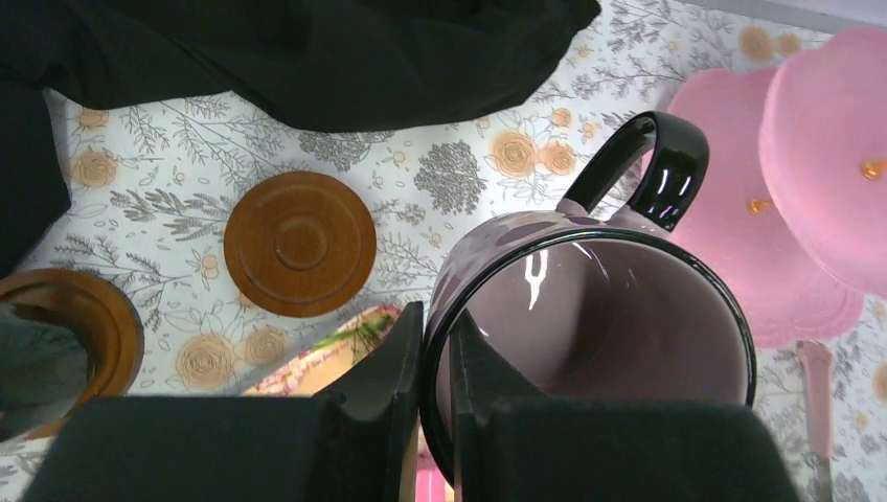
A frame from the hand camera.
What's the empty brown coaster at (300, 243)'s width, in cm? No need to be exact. 11 cm
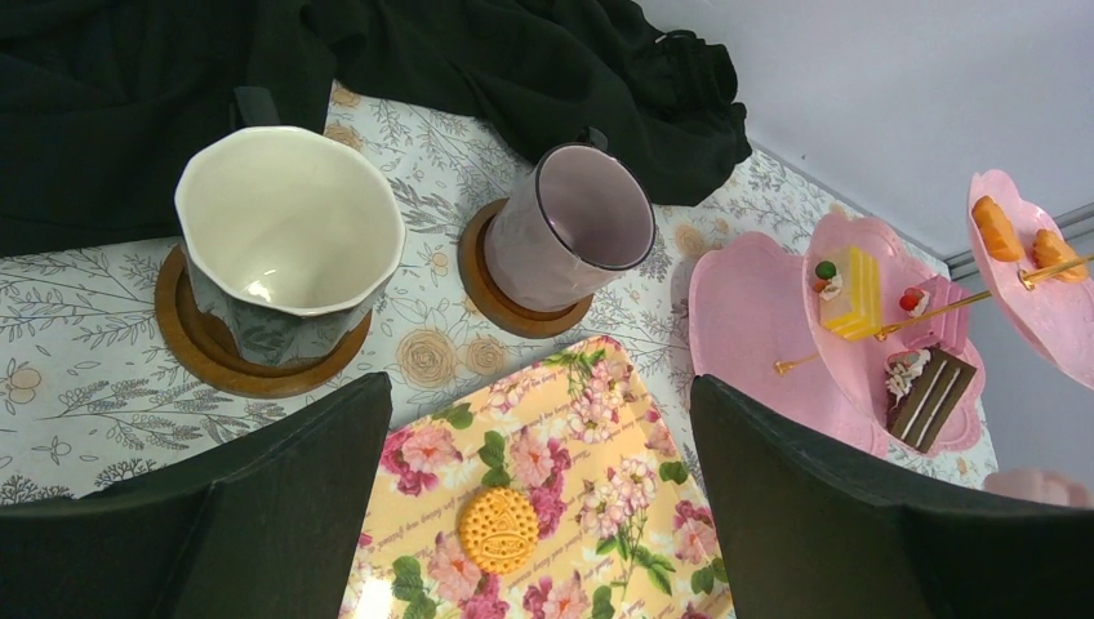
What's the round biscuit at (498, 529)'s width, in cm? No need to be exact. 5 cm
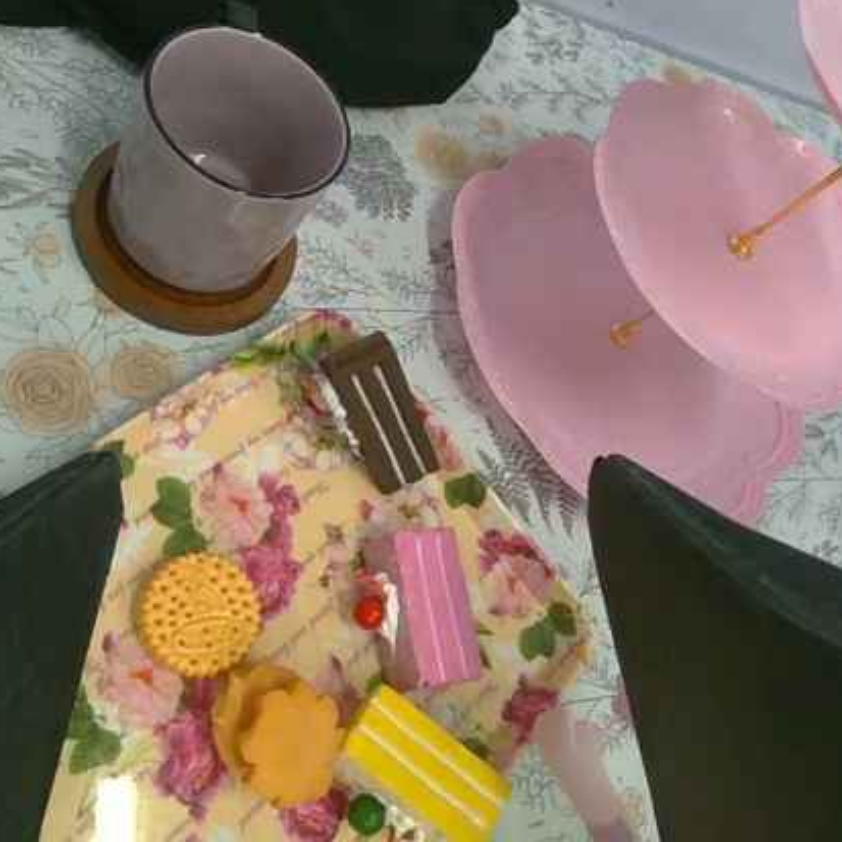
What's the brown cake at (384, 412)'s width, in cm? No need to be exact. 3 cm
